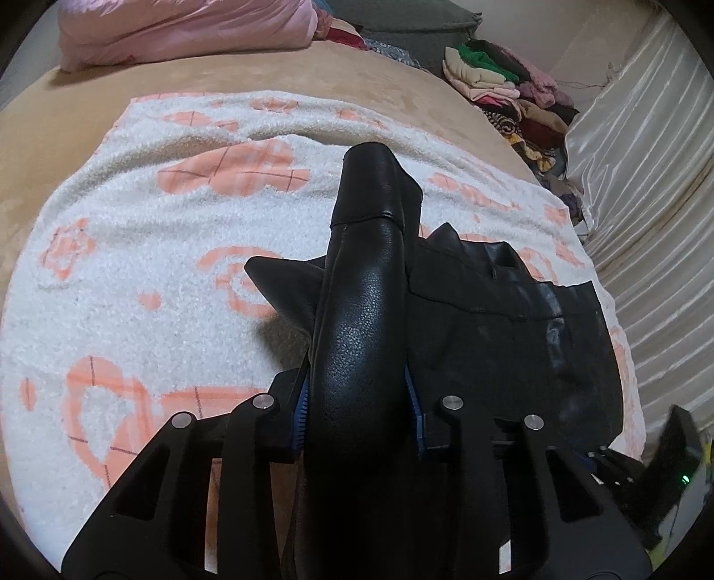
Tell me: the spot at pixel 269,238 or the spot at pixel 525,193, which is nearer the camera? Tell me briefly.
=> It looks like the spot at pixel 269,238 is nearer.
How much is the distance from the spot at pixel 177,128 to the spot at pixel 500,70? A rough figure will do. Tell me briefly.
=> roughly 1672 mm
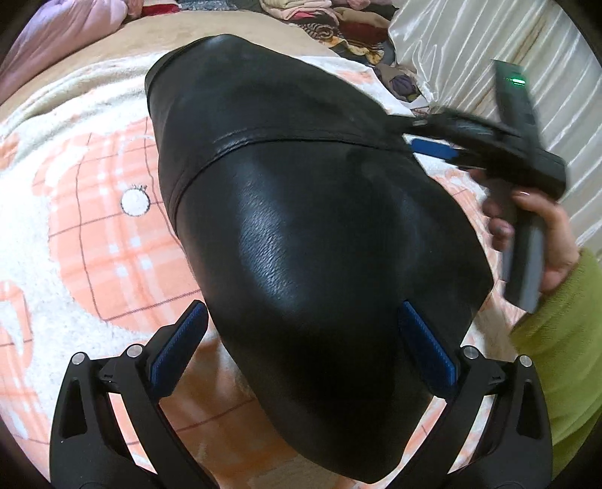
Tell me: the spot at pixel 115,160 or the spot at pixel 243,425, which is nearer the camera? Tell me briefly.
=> It looks like the spot at pixel 243,425 is nearer.
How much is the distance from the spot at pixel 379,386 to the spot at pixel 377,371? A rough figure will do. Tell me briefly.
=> roughly 8 mm
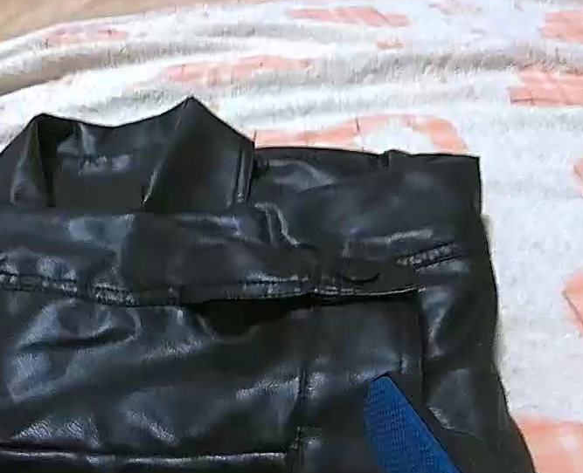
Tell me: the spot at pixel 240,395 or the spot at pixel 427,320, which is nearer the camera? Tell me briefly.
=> It looks like the spot at pixel 240,395 is nearer.
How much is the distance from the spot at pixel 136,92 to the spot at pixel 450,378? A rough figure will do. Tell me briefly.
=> roughly 342 mm
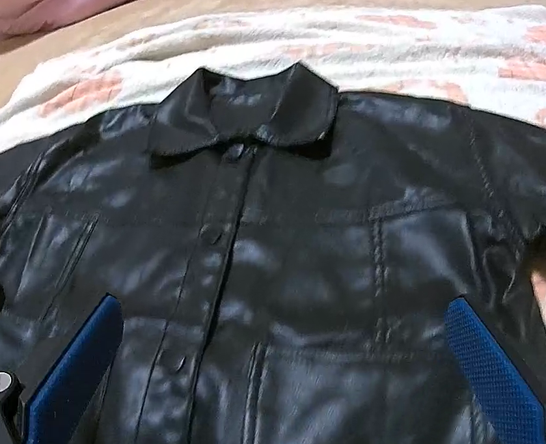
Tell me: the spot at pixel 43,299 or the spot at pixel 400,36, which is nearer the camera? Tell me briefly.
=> It looks like the spot at pixel 43,299 is nearer.
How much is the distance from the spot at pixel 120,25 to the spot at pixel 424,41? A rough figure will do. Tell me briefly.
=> roughly 632 mm
